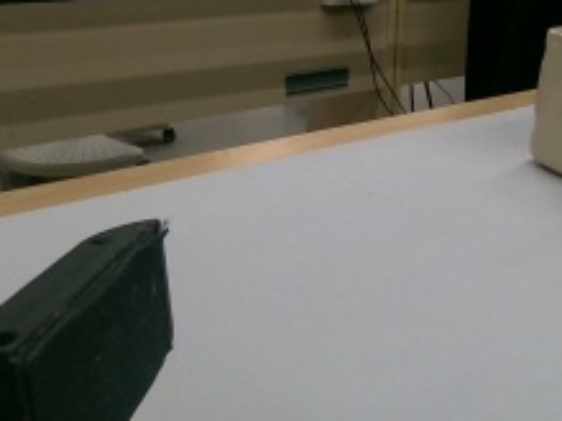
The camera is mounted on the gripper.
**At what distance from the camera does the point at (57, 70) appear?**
It's roughly 134.8 cm from the lens.

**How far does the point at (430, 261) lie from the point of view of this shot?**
Roughly 31.8 cm from the viewpoint.

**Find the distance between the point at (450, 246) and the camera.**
The depth is 33.2 cm.

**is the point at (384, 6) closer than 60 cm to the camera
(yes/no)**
no

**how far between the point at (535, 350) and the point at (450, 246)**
roughly 9.8 cm

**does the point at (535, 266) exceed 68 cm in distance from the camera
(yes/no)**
no

